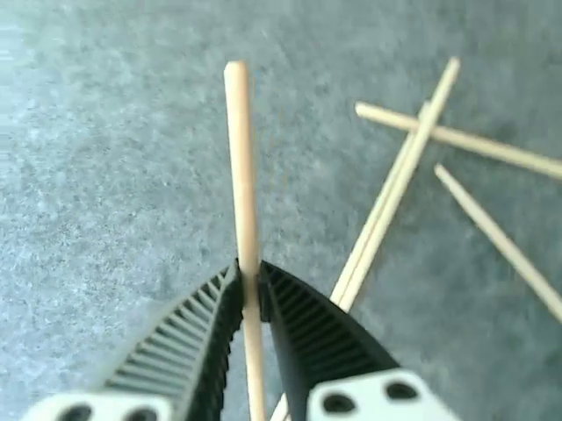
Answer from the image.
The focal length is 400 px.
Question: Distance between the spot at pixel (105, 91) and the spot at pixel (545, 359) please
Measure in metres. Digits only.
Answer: 0.242

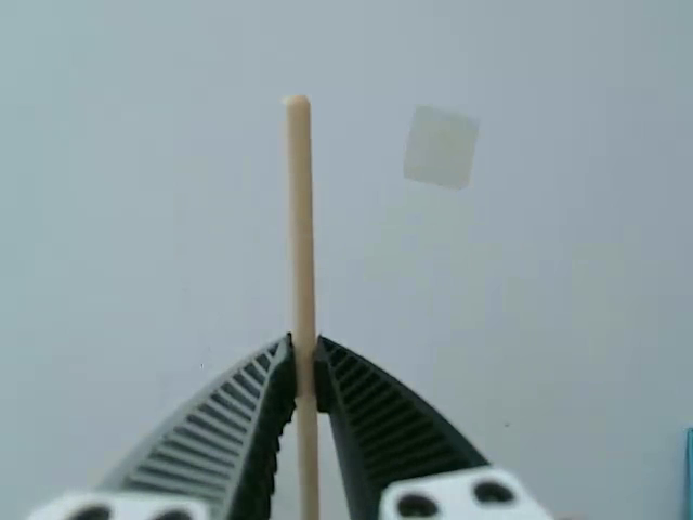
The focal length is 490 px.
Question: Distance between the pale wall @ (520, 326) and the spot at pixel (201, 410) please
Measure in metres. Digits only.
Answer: 0.333

